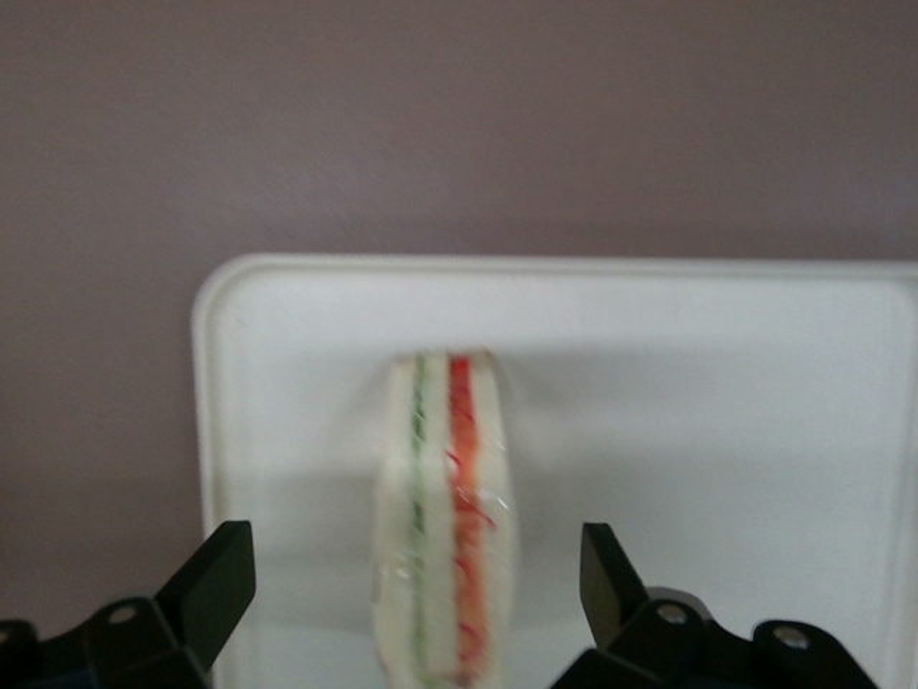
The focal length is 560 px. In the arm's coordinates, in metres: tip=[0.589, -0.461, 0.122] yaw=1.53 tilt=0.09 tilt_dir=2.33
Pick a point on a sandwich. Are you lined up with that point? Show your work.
Sandwich: pixel (445, 516)
Going straight down, the gripper lands at: (422, 481)
Gap right in the image ≈ 0.007 m
Gap up in the image ≈ -0.012 m
Image right, in the arm's axes = (cos(yaw), sin(yaw)) = (cos(1.53), sin(1.53)) = (0.041, 0.999)
Image up, in the arm's axes = (-sin(yaw), cos(yaw)) = (-0.999, 0.041)
Move = gap right × image right + gap up × image up = 0.007 × (0.041, 0.999) + (-0.012) × (-0.999, 0.041) = (0.012, 0.007) m
Goal = tip + move = (0.589, -0.461) + (0.012, 0.007) = (0.601, -0.454) m
Distance to move = √(0.012² + 0.007²) = 0.014 m
Lined up (within 0.02 m)? 0.014 < 0.02, so yes
